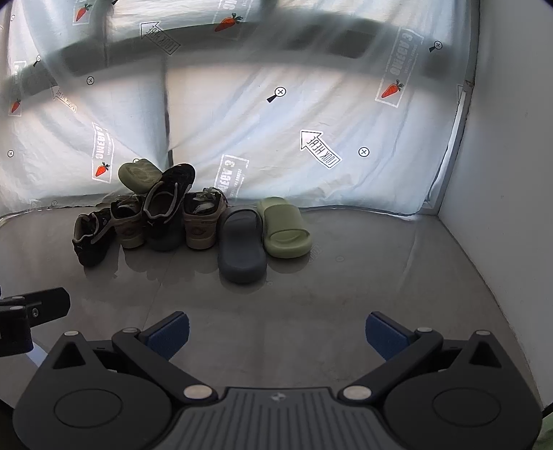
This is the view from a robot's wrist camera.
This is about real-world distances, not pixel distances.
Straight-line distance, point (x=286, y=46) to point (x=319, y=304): 0.610 metres.
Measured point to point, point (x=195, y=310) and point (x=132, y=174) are 0.356 metres apart.
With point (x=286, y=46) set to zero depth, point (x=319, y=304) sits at -0.082 metres.
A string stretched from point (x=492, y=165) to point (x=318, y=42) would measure 0.555 metres.
